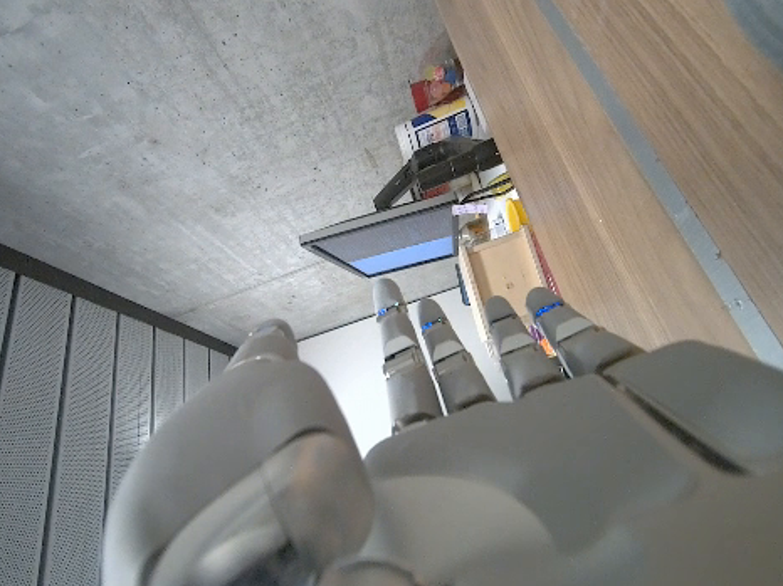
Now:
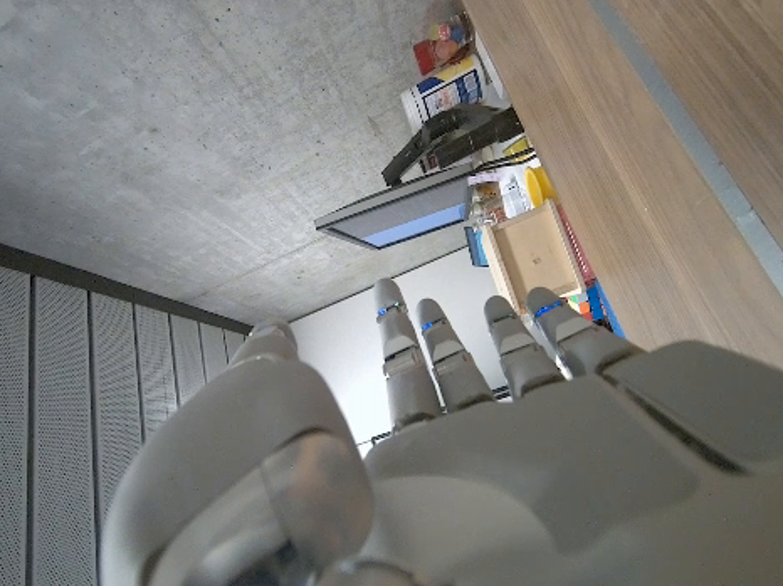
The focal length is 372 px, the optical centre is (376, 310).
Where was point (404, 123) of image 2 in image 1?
[399, 157]
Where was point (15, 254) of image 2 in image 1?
[4, 251]
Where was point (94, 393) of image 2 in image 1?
[64, 399]
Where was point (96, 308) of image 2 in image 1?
[79, 313]
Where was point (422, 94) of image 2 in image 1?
[415, 128]
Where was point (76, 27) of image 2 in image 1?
[87, 37]
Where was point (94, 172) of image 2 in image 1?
[92, 176]
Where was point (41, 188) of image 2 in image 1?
[37, 188]
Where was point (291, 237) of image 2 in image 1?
[284, 260]
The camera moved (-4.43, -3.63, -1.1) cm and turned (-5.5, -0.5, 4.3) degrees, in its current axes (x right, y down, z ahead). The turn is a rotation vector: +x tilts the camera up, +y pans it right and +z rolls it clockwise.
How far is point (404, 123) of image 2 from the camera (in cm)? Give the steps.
In image 1: (399, 157)
Lens distortion: small, but non-square pixels can throw off triangulation
Depth ≈ 132.9 cm
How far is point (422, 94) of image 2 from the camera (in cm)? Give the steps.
In image 1: (415, 128)
Lens distortion: small, but non-square pixels can throw off triangulation
Depth ≈ 96.1 cm
